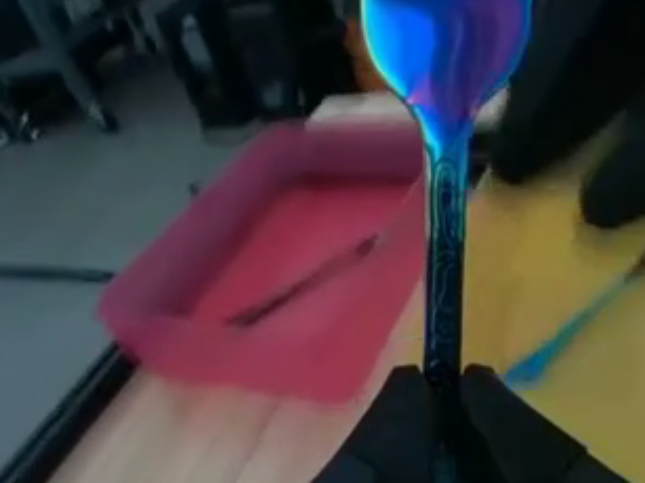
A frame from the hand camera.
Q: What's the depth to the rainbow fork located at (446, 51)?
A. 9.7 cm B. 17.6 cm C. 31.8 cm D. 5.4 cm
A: A. 9.7 cm
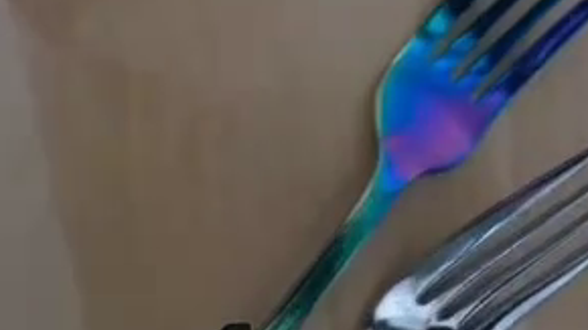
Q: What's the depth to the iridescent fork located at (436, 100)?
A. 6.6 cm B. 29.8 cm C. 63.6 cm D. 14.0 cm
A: D. 14.0 cm
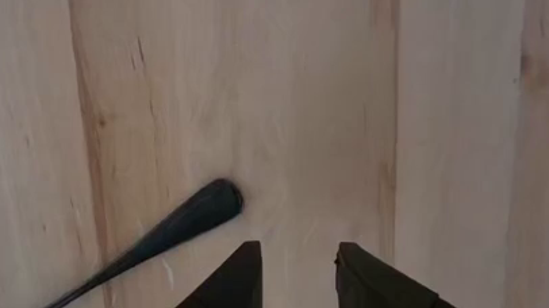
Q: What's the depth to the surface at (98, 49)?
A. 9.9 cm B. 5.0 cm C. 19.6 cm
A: C. 19.6 cm
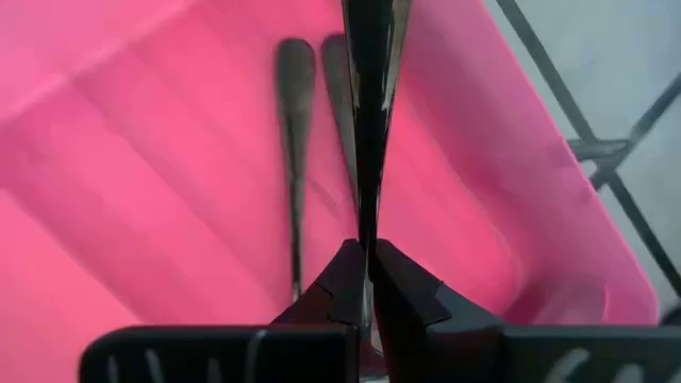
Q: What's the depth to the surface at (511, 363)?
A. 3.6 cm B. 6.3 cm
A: A. 3.6 cm
